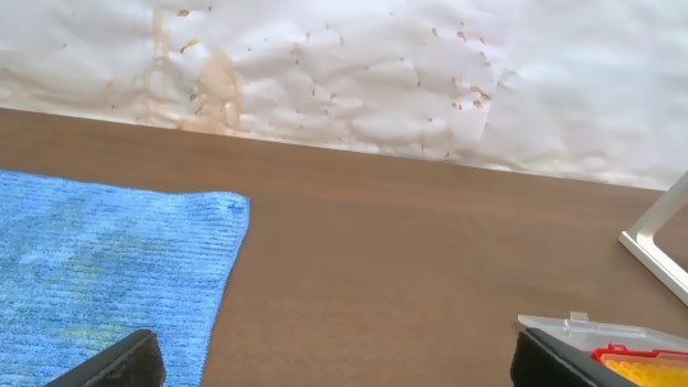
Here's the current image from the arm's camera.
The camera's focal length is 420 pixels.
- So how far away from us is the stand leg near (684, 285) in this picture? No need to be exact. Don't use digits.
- four hundred thirty-five millimetres
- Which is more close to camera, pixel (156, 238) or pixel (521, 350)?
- pixel (521, 350)
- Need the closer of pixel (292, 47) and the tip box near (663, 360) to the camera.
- the tip box near (663, 360)
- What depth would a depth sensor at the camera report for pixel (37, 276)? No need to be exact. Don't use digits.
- three hundred ten millimetres
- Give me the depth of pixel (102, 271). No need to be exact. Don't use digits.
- three hundred twenty-five millimetres
